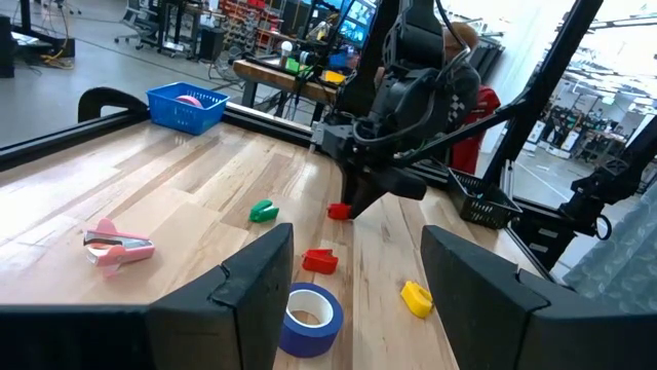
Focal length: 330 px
left or right the purple-blue tape roll:
left
EE vertical move in image to aim at the purple-blue tape roll:
down
axial distance tip to the purple-blue tape roll:
0.118 metres
